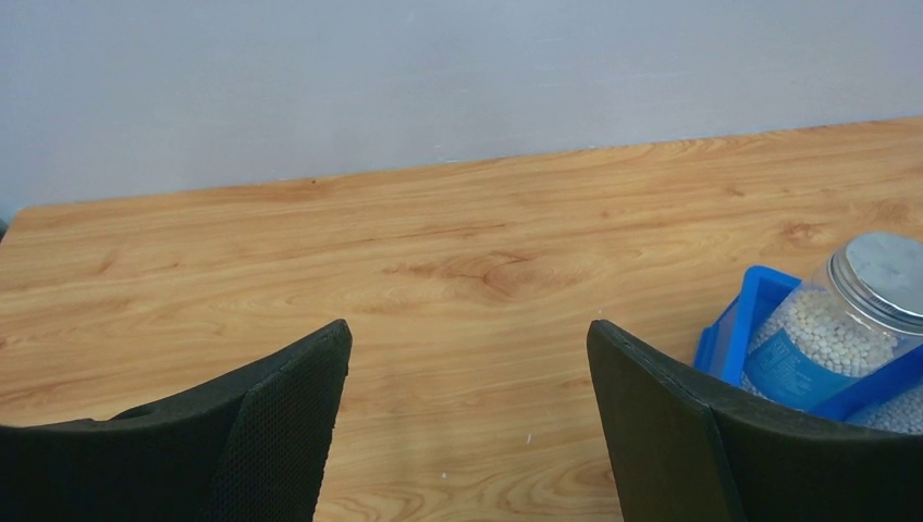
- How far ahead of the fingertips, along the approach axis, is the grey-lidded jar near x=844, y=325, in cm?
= 5.5
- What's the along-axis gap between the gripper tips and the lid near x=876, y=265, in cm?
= 7.3
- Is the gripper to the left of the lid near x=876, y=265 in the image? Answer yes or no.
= Yes
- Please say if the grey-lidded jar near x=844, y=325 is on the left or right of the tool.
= right
